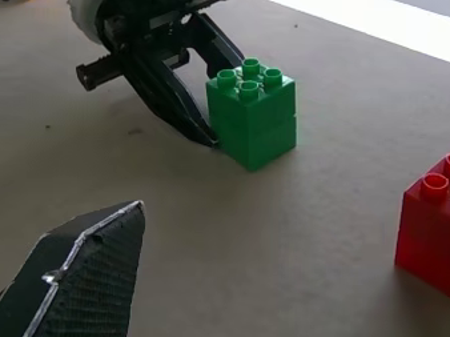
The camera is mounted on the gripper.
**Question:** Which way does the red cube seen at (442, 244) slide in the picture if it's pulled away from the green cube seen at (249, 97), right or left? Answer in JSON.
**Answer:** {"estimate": "right"}

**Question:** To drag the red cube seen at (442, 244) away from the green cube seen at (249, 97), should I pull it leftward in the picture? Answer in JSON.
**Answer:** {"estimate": "no"}

